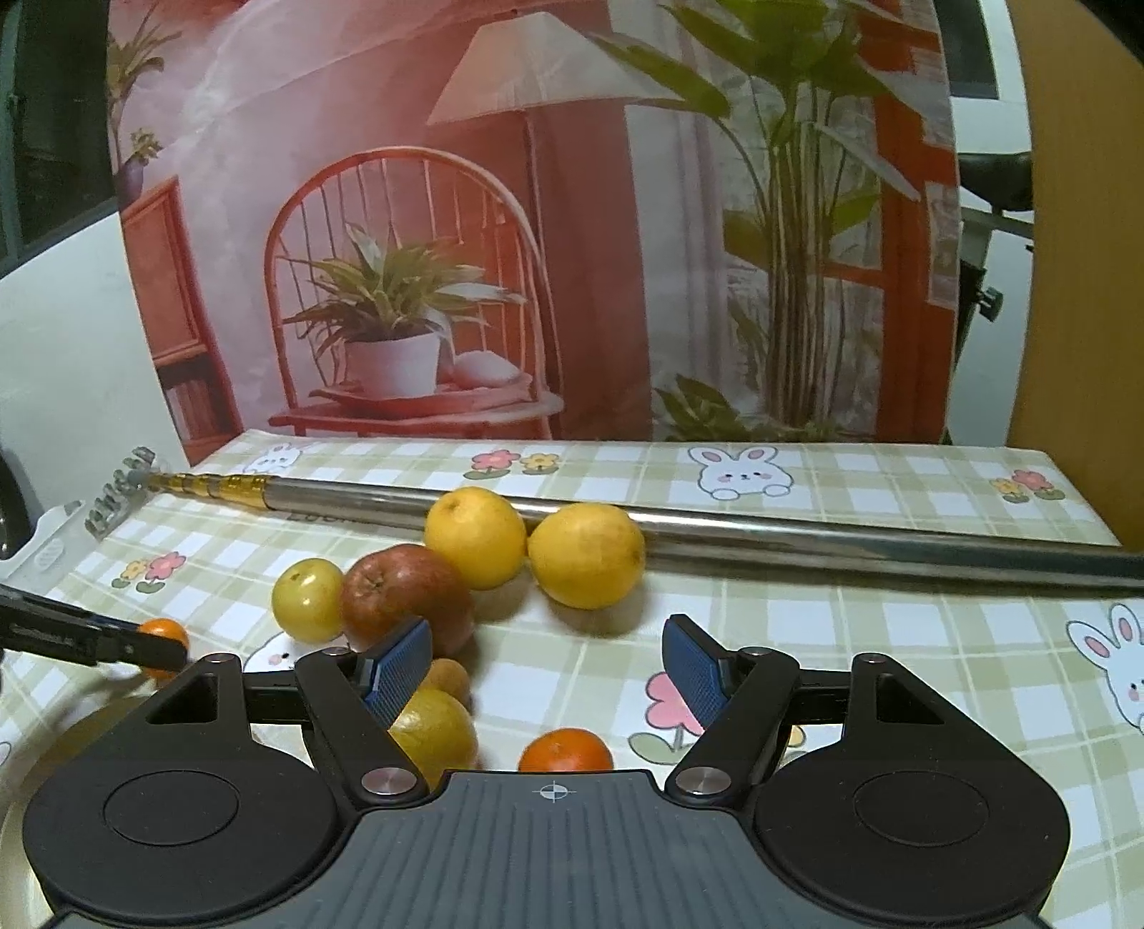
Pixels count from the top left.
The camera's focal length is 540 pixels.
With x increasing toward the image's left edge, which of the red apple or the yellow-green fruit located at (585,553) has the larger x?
the red apple
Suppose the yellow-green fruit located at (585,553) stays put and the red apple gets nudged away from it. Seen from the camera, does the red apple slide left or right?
left
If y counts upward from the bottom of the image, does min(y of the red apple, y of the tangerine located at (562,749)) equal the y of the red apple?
no
